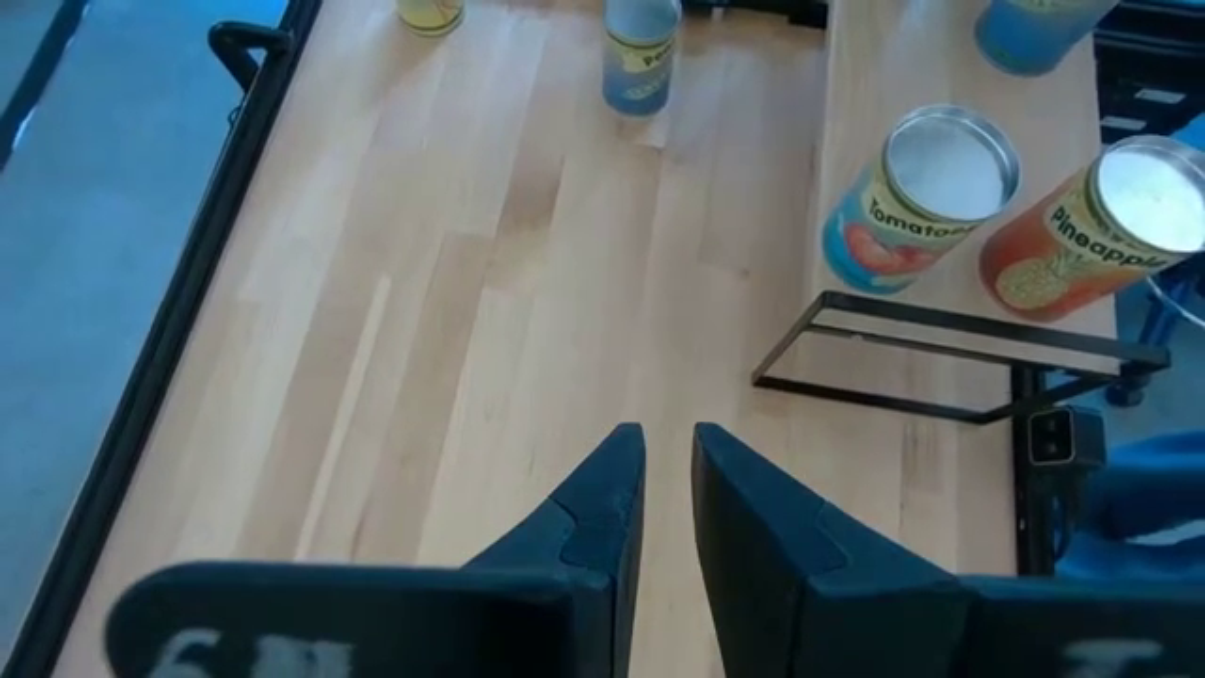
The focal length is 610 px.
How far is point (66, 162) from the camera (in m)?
1.498
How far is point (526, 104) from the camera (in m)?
0.608
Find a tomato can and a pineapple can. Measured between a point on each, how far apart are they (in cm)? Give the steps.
Tomato can: pixel (923, 198), depth ≈ 30.5 cm
Pineapple can: pixel (1102, 226), depth ≈ 30.7 cm
Gap across the image ≈ 9.4 cm
Depth gap = 30.7 − 30.5 = 0.2 cm
Total distance = √(gap across the image² + depth gap²) = √(9.4² + 0.2²) = 9.4 cm
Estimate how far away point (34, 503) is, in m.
1.241
